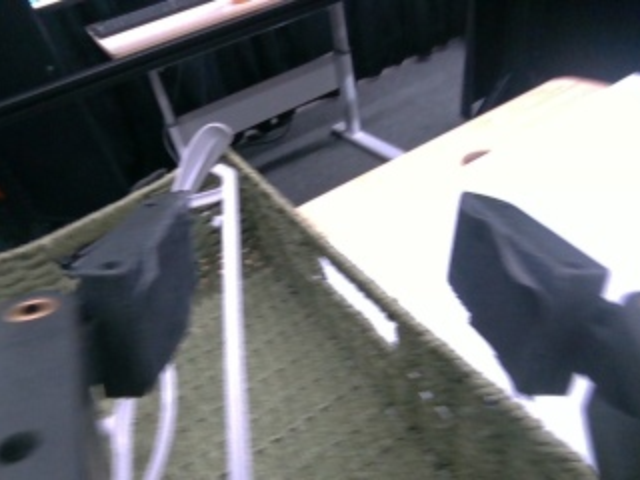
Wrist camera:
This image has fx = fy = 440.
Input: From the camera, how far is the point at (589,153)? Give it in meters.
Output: 0.482 meters
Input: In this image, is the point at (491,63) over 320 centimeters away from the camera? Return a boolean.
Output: false
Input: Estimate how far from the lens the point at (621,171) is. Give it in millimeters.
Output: 449 millimeters
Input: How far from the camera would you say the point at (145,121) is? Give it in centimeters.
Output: 156.1 centimeters
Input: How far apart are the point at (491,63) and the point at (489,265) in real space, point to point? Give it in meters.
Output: 1.509 meters
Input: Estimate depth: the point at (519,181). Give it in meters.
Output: 0.464 meters
